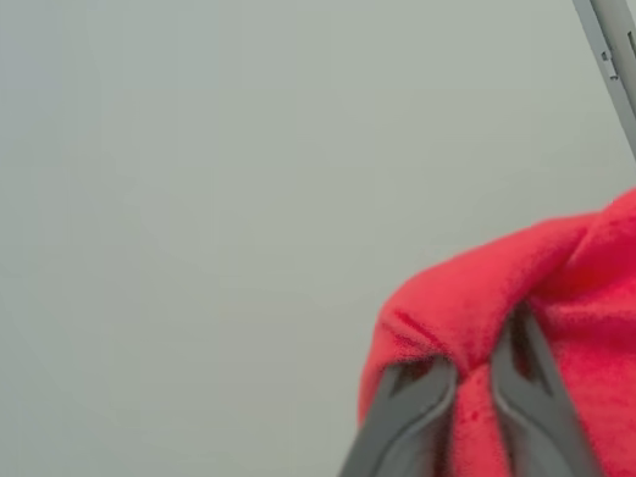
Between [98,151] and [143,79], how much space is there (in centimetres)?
5.8

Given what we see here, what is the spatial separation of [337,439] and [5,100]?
14.22 inches

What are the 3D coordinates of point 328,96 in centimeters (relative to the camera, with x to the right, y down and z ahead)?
(1.2, -11.8, 50.8)

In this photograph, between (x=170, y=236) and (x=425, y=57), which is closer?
(x=170, y=236)

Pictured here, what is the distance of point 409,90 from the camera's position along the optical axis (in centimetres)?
54.0

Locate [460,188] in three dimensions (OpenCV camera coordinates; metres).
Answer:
(0.142, -0.051, 0.573)

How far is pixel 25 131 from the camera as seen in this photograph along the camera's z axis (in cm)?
42.2

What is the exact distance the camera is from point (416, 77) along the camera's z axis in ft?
1.777

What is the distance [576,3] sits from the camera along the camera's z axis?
0.617m

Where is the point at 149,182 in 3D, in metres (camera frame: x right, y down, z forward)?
(-0.115, -0.039, 0.457)

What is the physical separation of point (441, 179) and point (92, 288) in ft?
1.015

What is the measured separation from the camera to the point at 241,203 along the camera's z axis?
0.487 m

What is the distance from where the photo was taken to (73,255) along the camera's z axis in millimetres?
442

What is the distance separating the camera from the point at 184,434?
48.6cm

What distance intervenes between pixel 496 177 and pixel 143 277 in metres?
0.343

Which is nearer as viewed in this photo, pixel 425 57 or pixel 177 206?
pixel 177 206

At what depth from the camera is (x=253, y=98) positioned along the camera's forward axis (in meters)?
0.481

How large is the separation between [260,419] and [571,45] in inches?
19.86

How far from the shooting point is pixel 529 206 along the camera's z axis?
0.610m

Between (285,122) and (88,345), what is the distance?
219mm
